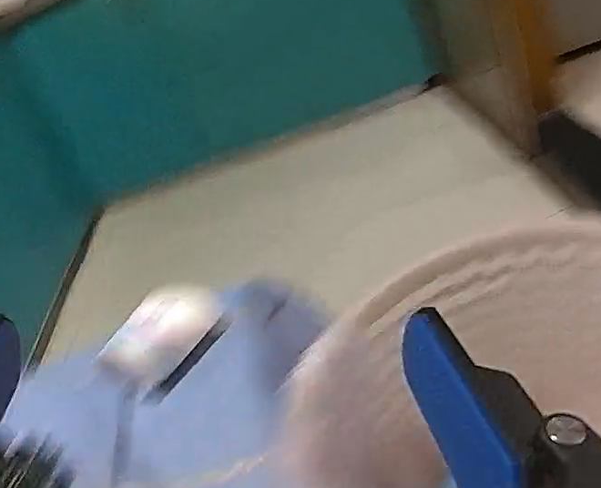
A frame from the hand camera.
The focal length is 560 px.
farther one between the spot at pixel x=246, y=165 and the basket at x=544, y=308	spot at pixel x=246, y=165
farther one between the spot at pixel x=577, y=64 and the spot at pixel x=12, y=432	spot at pixel x=577, y=64
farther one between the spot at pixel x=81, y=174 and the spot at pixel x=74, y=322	spot at pixel x=81, y=174
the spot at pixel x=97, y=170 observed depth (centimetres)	183
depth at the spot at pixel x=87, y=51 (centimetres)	162
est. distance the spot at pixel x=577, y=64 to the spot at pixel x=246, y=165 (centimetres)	118
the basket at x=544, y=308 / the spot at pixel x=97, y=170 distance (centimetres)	172
